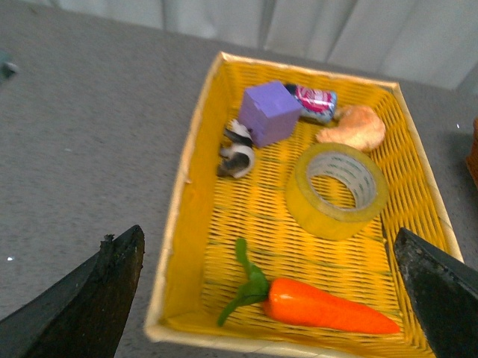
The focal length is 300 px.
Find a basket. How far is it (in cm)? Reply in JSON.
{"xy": [214, 210], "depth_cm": 35.1}
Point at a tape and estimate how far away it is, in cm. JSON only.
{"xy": [327, 220], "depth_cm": 31.6}
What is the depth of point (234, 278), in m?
0.309
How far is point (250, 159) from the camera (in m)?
0.366
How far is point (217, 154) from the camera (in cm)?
39.2
